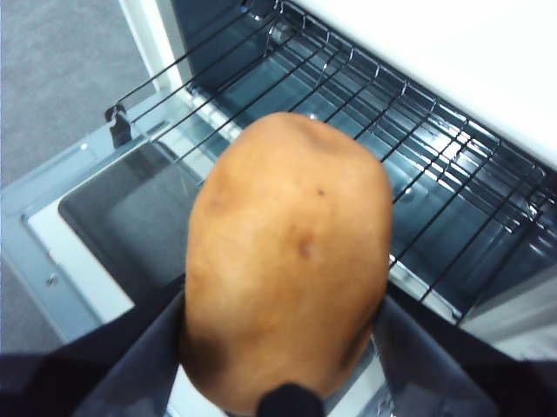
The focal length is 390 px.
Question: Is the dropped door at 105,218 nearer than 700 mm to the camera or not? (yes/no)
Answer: Yes

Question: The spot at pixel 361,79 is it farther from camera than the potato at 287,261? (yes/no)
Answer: Yes

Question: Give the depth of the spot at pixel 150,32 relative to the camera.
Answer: Approximately 27.7 cm

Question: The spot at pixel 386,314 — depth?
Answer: Approximately 11.4 cm

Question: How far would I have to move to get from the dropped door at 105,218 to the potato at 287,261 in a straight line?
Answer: Approximately 27.1 cm

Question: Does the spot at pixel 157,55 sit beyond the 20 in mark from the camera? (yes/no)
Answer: No

